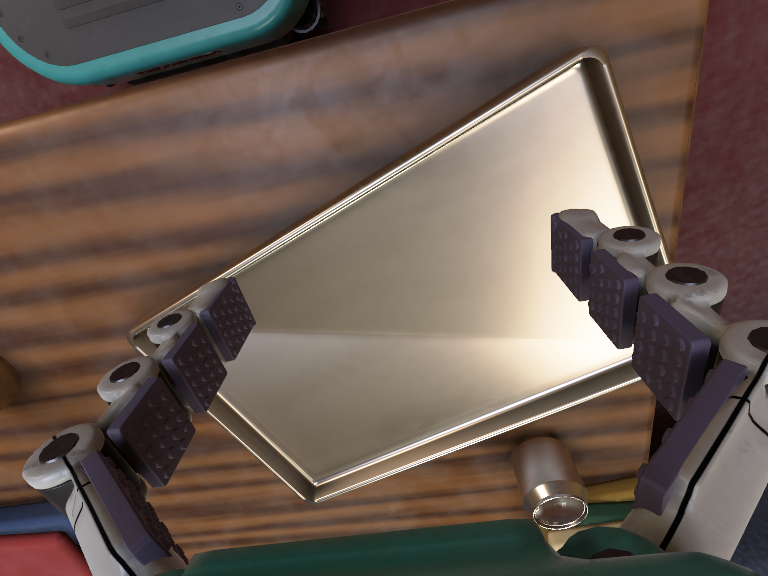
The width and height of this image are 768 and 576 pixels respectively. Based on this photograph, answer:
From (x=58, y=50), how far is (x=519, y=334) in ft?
2.462

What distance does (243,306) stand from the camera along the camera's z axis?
0.501ft

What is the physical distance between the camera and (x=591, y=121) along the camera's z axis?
0.338 meters

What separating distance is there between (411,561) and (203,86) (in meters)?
0.392

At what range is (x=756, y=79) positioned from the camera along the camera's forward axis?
0.779 m

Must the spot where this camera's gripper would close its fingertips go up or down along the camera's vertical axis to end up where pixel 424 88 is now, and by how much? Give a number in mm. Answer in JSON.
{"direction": "up", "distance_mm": 163}

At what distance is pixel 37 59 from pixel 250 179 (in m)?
0.492

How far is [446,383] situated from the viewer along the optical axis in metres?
0.480

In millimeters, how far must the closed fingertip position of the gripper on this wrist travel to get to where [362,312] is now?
289

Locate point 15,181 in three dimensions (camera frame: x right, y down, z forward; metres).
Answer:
(-0.356, -0.103, 0.384)

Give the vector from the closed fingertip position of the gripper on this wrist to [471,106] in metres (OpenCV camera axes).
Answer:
(0.073, -0.150, 0.193)

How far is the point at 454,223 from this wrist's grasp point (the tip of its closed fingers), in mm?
250

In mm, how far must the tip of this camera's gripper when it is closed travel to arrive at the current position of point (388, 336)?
306

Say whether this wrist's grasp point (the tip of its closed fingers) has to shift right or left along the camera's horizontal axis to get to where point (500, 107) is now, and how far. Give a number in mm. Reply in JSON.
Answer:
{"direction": "right", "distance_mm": 88}

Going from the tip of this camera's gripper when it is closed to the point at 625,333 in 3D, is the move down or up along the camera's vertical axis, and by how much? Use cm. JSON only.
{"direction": "down", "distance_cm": 1.8}

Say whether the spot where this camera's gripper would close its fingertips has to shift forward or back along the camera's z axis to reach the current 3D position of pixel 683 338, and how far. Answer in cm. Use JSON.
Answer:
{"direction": "back", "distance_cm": 7.3}

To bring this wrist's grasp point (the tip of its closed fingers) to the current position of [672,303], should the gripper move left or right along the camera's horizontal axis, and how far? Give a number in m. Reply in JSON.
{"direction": "right", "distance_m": 0.059}

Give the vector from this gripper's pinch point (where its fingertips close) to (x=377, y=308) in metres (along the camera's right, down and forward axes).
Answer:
(-0.010, 0.028, 0.283)

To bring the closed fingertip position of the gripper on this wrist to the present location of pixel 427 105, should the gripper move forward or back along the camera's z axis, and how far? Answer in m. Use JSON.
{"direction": "forward", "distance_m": 0.193}

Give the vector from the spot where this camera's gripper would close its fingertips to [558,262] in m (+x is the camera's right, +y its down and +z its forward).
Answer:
(0.058, -0.003, -0.011)
